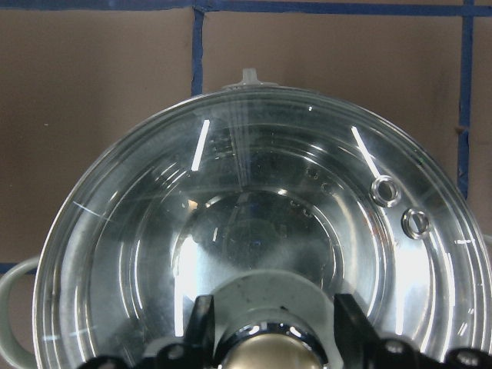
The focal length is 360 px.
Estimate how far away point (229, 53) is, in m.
0.317
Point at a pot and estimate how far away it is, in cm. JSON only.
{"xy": [251, 177], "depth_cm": 22.7}
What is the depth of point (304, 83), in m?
0.317
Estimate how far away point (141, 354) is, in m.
0.215
